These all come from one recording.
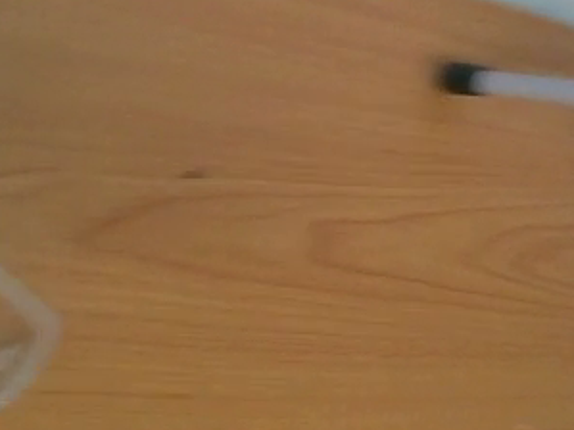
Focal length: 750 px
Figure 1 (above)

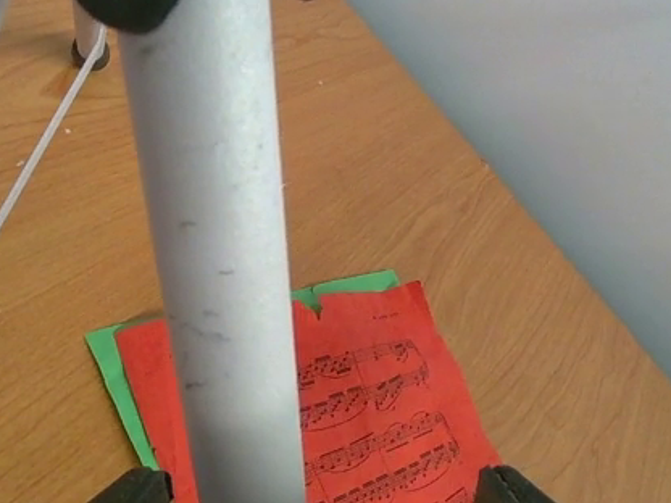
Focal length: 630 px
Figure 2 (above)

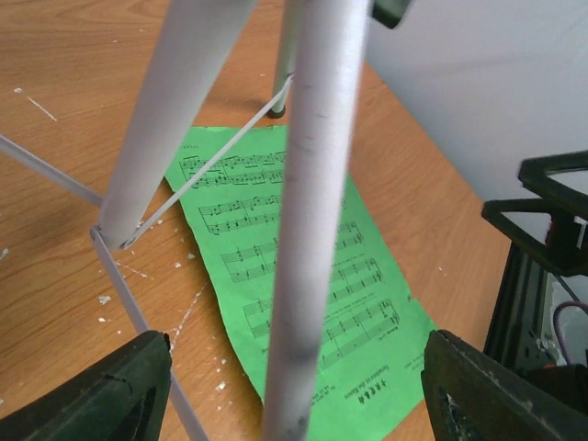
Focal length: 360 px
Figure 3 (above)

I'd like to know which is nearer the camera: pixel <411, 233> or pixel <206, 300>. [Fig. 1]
Pixel <206, 300>.
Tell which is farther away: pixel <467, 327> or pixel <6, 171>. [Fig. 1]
Pixel <467, 327>.
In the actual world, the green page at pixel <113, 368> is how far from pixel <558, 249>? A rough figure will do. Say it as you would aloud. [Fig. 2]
Four hundred ninety-three millimetres.
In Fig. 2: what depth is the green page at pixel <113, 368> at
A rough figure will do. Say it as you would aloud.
Two hundred sixty-one millimetres.
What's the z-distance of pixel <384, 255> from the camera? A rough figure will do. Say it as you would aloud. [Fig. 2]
Four hundred twenty-one millimetres.
